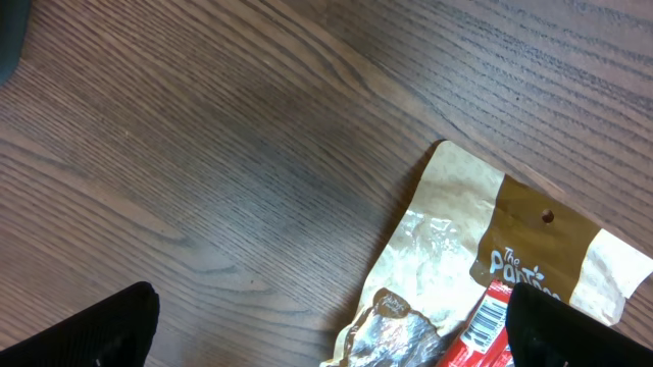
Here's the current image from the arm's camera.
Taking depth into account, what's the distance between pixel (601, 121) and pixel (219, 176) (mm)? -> 222mm.
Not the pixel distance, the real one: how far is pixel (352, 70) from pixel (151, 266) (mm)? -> 197mm.
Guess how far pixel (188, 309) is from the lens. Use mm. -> 250mm.
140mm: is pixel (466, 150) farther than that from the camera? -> Yes.
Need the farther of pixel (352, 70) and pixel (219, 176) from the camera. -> Pixel (219, 176).
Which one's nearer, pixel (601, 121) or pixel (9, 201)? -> Pixel (601, 121).
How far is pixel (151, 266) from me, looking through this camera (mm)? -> 241mm.
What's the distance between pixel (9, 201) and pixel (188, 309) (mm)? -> 149mm.
